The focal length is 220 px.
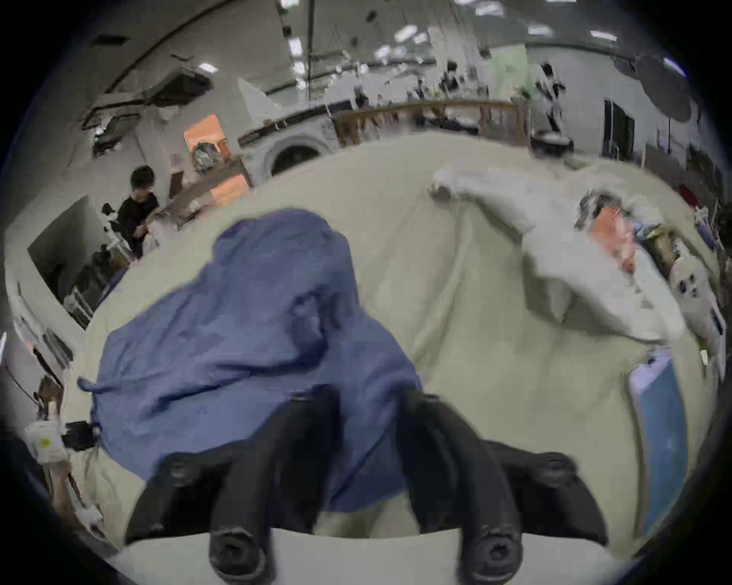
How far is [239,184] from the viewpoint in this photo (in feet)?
4.487

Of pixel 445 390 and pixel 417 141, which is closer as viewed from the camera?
pixel 445 390

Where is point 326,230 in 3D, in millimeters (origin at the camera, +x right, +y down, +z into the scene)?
(-47, -72, 245)

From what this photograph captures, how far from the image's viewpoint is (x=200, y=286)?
0.244 meters

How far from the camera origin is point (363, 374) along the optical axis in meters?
0.155

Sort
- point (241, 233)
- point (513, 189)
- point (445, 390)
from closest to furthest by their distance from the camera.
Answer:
point (445, 390), point (513, 189), point (241, 233)

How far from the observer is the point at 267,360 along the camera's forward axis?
0.180 m

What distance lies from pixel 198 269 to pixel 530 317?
1.565ft

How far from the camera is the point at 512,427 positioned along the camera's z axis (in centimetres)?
8.7

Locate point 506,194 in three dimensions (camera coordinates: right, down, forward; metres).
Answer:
(0.147, -0.103, 0.181)

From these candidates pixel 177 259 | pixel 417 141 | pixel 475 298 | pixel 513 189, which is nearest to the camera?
pixel 475 298

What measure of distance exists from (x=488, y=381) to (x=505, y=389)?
12 mm

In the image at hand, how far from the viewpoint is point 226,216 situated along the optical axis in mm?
522

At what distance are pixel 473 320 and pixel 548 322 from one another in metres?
0.059

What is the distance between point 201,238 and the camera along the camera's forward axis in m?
0.456

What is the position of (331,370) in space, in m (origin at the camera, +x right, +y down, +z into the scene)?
(-0.028, 0.064, 0.168)

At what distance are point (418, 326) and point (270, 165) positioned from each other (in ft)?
4.655

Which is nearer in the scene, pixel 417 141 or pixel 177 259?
pixel 177 259

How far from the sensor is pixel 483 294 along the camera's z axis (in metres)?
0.149

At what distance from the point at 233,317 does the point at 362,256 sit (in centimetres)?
15.1

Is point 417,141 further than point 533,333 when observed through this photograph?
Yes

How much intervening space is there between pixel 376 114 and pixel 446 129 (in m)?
2.916

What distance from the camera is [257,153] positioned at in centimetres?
102.6
